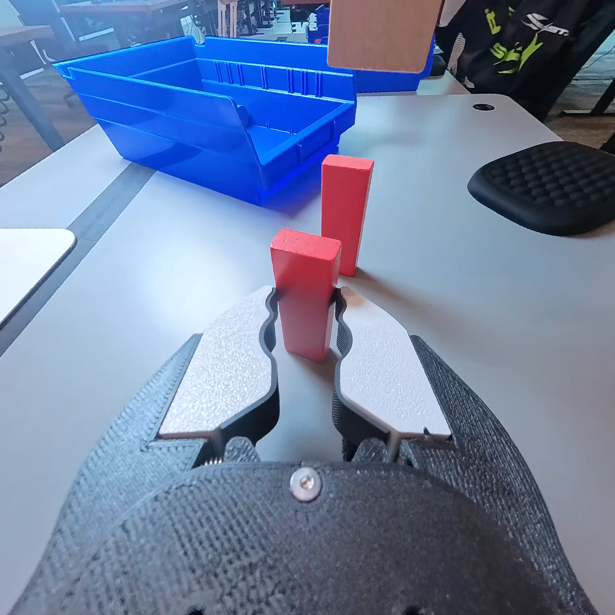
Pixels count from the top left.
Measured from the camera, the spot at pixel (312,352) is 17 cm away.
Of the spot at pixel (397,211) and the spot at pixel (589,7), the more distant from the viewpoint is the spot at pixel (589,7).
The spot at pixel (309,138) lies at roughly 29 cm from the camera.
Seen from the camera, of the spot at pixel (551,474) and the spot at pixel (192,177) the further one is the spot at pixel (192,177).
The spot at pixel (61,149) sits 41 cm from the camera.
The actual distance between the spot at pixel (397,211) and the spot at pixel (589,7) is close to 91 cm.
